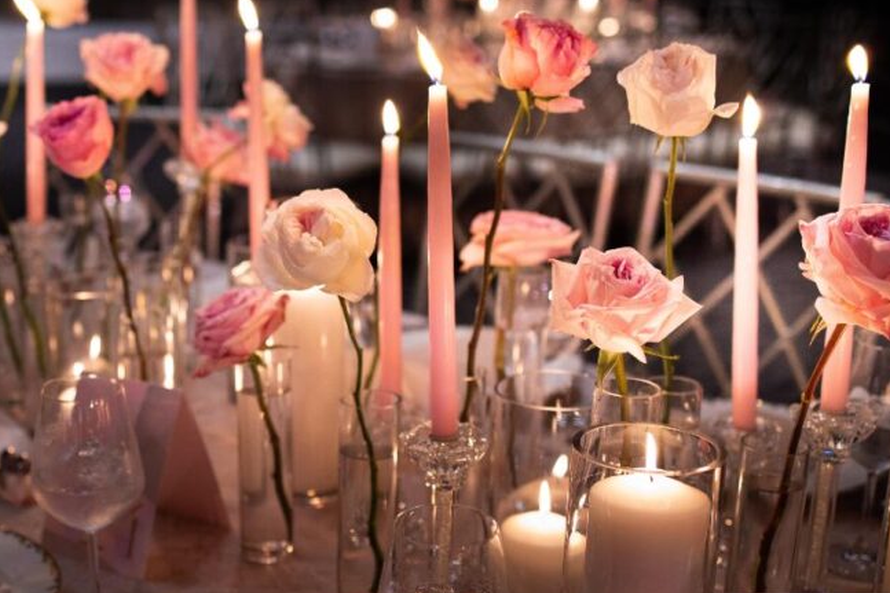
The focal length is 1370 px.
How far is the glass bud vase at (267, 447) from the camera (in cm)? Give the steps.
Edges: (259, 355), (267, 563)
Real span ≈ 20.2 cm
Span in pixels = √((267 − 259)² + (563 − 355)²) = 208 px
Distance from the camera = focal length × real span ÷ span in pixels = 1370 × 20.2 ÷ 208 = 133.0 cm
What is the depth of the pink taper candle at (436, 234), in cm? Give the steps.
Edges: (433, 47), (446, 440)
Real span ≈ 31.1 cm
Span in pixels = √((446 − 433)² + (440 − 47)²) = 393 px
Distance from the camera = focal length × real span ÷ span in pixels = 1370 × 31.1 ÷ 393 = 108.4 cm
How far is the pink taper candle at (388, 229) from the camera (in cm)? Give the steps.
Edges: (390, 100), (390, 394)
Real span ≈ 26.8 cm
Span in pixels = 394 − 100 = 294 px
Distance from the camera = focal length × real span ÷ span in pixels = 1370 × 26.8 ÷ 294 = 124.9 cm
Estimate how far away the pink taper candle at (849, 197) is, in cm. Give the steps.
Edges: (863, 44), (835, 412)
Real span ≈ 28.0 cm
Span in pixels = √((863 − 835)² + (412 − 44)²) = 369 px
Distance from the camera = focal length × real span ÷ span in pixels = 1370 × 28.0 ÷ 369 = 104.0 cm
